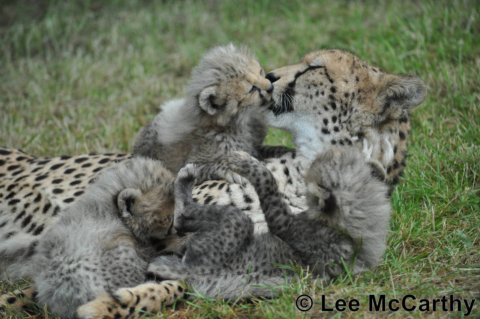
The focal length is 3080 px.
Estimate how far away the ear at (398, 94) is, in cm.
483.0
